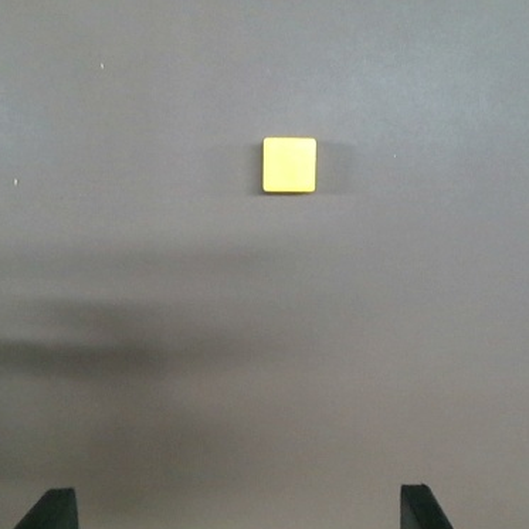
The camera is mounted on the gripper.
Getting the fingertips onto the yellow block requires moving 2.8 centimeters right, 14.9 centimeters up and 38.5 centimeters forward.
